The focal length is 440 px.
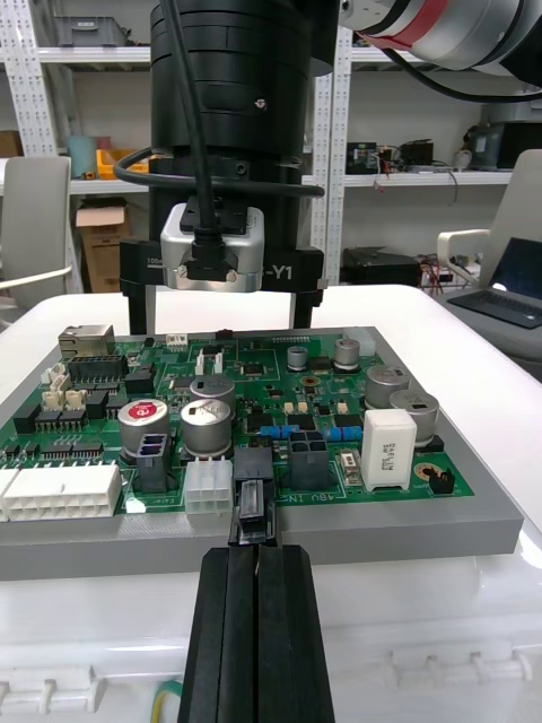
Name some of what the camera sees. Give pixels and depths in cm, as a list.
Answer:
- plug (252, 508): 12.1 cm

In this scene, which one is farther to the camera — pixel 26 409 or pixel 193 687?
pixel 26 409

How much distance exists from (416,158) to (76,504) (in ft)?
9.597

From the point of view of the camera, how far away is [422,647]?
151mm

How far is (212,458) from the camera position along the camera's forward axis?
0.156 m

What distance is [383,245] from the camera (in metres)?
2.785

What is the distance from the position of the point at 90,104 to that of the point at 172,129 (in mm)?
2696

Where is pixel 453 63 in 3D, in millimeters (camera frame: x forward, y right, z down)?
(336, 143, -227)

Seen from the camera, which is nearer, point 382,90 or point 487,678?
point 487,678

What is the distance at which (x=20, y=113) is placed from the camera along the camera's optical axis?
80.17 inches

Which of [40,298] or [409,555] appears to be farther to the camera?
[40,298]

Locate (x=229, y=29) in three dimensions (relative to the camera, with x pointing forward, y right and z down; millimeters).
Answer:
(204, -17, -154)

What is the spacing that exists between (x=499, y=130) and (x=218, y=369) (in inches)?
110.72

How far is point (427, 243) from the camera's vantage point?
2798 millimetres

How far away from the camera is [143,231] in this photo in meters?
2.561

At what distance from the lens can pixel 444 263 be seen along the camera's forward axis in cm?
165.8

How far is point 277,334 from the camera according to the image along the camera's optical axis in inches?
10.53

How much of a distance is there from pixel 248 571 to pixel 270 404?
0.100 m
